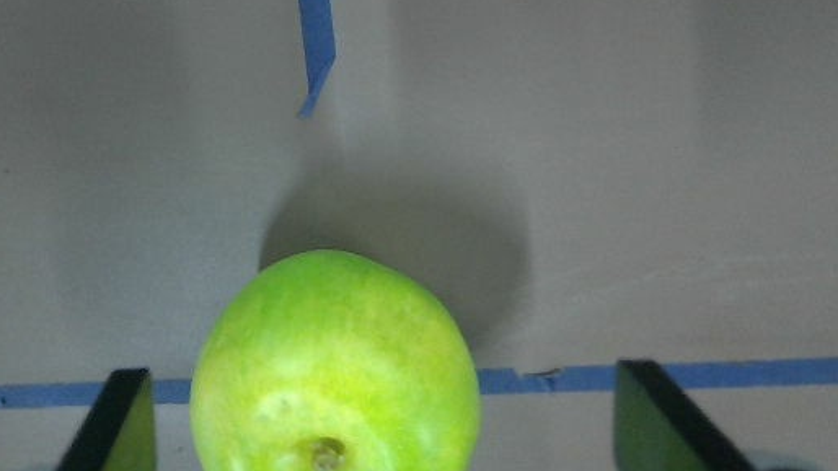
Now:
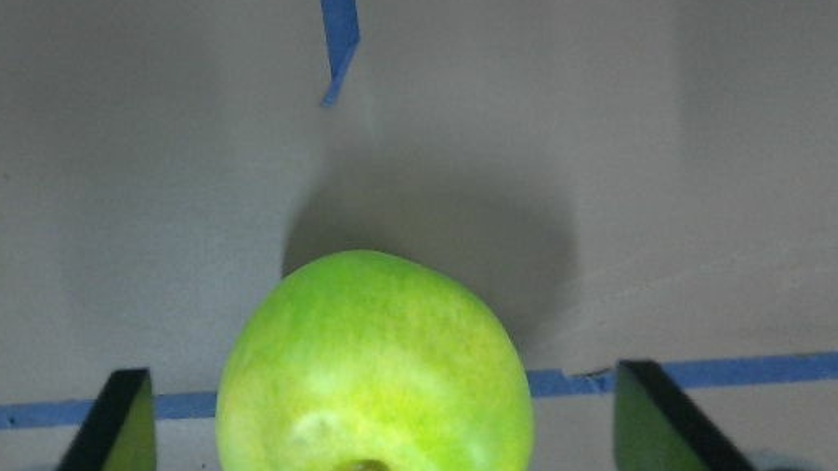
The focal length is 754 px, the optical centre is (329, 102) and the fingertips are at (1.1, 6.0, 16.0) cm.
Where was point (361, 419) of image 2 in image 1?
[320, 399]
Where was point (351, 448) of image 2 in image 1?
[310, 426]
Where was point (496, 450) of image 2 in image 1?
[441, 432]
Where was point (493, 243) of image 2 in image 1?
[452, 248]
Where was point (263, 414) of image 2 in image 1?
[232, 393]
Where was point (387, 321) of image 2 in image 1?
[347, 312]
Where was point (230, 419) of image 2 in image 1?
[203, 398]
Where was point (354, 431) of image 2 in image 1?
[313, 409]
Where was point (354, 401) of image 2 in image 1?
[314, 383]
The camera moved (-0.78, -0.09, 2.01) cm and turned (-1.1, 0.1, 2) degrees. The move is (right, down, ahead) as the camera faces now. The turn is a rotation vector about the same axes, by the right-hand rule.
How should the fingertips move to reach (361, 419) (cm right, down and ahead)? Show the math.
Same point in image 1: (320, 399)
Lens distortion: small
With the camera's turn undone = (320, 399) rotated by (1.1, -0.1, -2) degrees = (329, 383)
Shift in y = 383 - 419 = -36 px
Pixels from centre = 383 - 102 = 281 px
Depth = (focal length * move down - pixels from centre * move ahead) / shift = (754 * (-0.09) - 281 * 2.01) / (-36) = (-67.86 - 564.81) / (-36) = -632.67 / (-36) = 17.6 cm
Right of the camera = (x - centre x) * depth / focal length = (361 - 329) * 17.6 / 754 = 0.7 cm
Down from the camera = (y - centre y) * depth / focal length = (419 - 102) * 17.6 / 754 = 7.4 cm
Offset = (right, down, depth) - fingertips = (0.7, 7.4, 17.6) - (1.1, 6.0, 16.0) = (-0.4, 1.4, 1.6) cm
Between the fingers? no
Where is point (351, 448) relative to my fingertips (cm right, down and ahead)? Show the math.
Same point in image 1: (310, 426)
Lens distortion: small
With the camera's turn undone = (310, 426) rotated by (1.1, -0.1, -2) degrees = (320, 409)
Shift in y = 409 - 448 = -39 px
Pixels from centre = 409 - 102 = 307 px
Depth = (focal length * move down - pixels from centre * move ahead) / shift = (754 * (-0.09) - 307 * 2.01) / (-39) = (-67.86 - 617.07) / (-39) = -684.93 / (-39) = 17.6 cm
Right of the camera = (x - centre x) * depth / focal length = (351 - 329) * 17.6 / 754 = 0.5 cm
Down from the camera = (y - centre y) * depth / focal length = (448 - 102) * 17.6 / 754 = 8.1 cm
Offset = (right, down, depth) - fingertips = (0.5, 8.1, 17.6) - (1.1, 6.0, 16.0) = (-0.6, 2.1, 1.6) cm
Between the fingers? no
